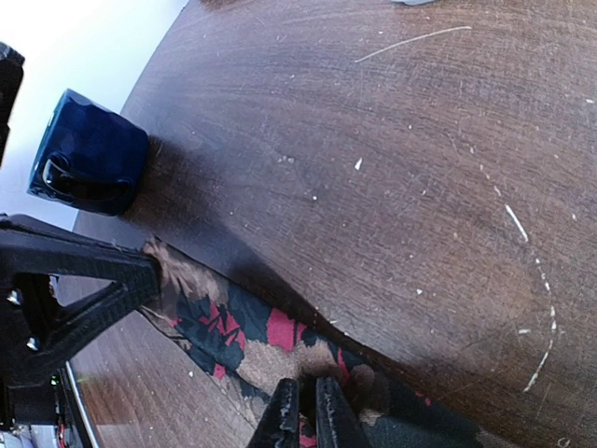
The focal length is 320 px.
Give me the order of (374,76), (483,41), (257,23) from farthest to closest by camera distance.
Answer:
(257,23) > (374,76) > (483,41)

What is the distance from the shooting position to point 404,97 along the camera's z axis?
11.2 cm

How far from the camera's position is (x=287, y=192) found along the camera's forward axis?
13.4 centimetres

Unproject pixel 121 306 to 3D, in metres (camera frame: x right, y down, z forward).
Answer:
(-0.079, 0.037, 0.119)

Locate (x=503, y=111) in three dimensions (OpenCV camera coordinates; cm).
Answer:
(6.7, -3.7, 8.8)

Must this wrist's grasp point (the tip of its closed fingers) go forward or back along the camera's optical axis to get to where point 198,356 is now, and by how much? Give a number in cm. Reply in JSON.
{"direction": "forward", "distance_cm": 3.7}

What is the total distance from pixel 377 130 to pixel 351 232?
0.134 feet

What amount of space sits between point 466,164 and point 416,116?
28 mm

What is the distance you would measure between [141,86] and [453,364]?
0.397 m

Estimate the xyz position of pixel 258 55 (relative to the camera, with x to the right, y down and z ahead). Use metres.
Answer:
(-0.028, -0.106, 0.182)

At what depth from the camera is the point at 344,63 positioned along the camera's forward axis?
0.135 metres

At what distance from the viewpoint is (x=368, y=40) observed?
0.131m

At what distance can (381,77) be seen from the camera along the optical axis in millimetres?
121

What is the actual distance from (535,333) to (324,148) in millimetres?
102

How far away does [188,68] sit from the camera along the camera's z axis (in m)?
0.245

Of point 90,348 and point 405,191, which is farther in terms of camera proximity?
point 90,348

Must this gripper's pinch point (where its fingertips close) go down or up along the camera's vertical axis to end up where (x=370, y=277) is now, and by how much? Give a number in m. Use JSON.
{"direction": "up", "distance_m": 0.036}

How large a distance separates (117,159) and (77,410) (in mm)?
250

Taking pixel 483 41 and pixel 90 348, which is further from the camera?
pixel 90 348

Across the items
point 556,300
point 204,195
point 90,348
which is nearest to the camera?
point 556,300

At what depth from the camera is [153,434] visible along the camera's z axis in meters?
0.147

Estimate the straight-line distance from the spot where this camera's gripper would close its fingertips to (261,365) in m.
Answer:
0.022

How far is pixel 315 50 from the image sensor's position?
0.494 feet

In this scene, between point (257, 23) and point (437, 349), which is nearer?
point (437, 349)

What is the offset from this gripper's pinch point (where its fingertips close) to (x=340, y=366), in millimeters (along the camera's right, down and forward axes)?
(11, -8, 2)

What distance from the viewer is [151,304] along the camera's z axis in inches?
5.22

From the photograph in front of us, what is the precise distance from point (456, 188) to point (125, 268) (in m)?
0.129
